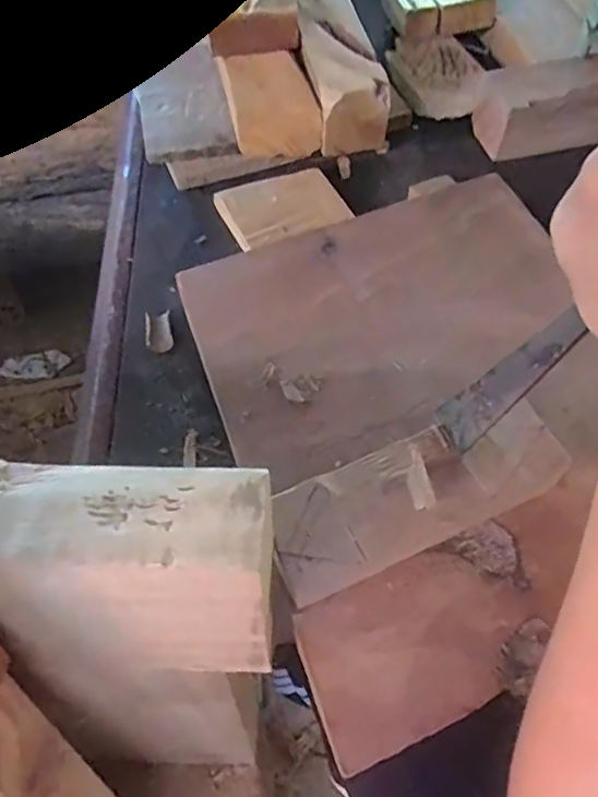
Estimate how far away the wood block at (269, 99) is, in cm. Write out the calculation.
Opposite edges: (269, 52), (269, 158)
Physical size: about 6.9 cm
Apparent size = 158 - 52 = 106 px
Focal length: about 630 px
Distance from the camera = focal length * physical size / apparent size = 630 * 6.9 / 106 = 41.0 cm
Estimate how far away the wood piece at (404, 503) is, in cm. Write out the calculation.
Opposite edges: (274, 558), (548, 428)
Physical size: about 13.3 cm
Apparent size = sqrt((548 - 274)^2 + (558 - 428)^2) = 303 px
Distance from the camera = focal length * physical size / apparent size = 630 * 13.3 / 303 = 27.7 cm
